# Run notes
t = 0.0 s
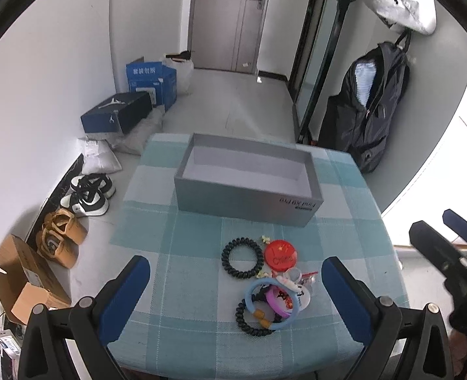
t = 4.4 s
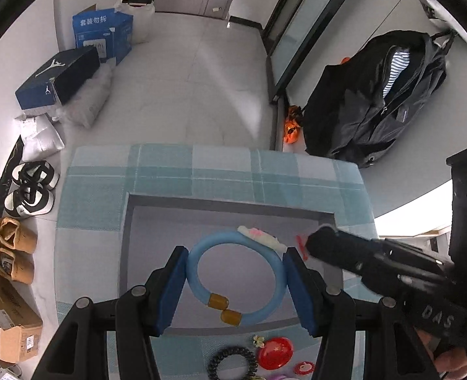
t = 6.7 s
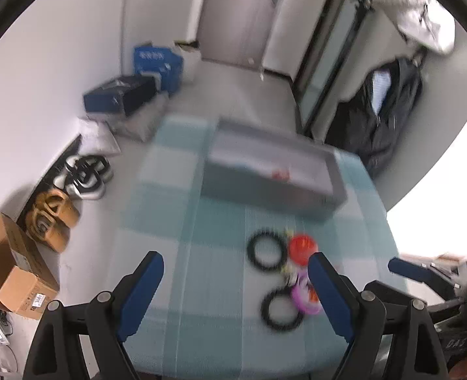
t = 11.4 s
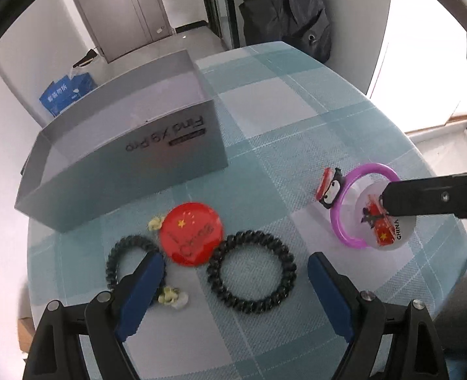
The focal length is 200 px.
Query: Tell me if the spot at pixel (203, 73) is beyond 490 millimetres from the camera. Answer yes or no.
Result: No
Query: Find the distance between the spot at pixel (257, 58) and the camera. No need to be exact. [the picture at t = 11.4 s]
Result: 229 millimetres
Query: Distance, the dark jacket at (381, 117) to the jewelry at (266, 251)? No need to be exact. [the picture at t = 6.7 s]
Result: 503 millimetres
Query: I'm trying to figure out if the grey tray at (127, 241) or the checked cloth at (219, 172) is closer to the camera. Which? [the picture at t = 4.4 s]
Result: The grey tray
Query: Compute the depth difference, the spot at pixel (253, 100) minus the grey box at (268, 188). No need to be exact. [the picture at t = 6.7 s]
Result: 1253 millimetres
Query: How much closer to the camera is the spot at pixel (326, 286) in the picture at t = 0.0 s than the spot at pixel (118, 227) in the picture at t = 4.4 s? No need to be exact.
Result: 76 millimetres
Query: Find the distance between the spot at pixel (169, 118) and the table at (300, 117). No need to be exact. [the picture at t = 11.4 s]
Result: 120 millimetres
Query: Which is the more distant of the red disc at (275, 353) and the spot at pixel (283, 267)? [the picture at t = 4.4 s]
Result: The red disc at (275, 353)
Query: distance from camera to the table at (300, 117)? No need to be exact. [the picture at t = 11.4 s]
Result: 166 millimetres
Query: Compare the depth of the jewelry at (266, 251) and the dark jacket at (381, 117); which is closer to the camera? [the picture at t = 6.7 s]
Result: The jewelry
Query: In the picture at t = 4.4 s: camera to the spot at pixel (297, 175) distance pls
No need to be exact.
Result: 259 millimetres
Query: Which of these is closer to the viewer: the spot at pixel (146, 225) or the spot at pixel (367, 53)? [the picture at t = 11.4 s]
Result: The spot at pixel (146, 225)
